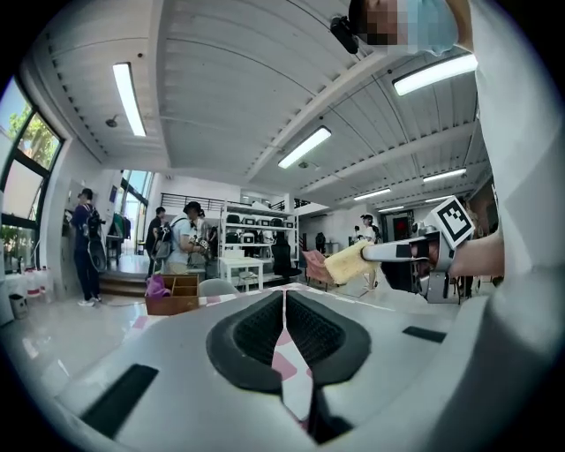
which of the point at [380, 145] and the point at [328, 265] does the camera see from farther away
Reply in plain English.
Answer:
It's the point at [380, 145].
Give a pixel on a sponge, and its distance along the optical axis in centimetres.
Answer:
[348, 262], 21 cm
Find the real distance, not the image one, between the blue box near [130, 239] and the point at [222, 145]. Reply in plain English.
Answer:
I don't see the blue box anywhere in the frame.
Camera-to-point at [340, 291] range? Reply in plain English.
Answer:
It's 252 cm away.
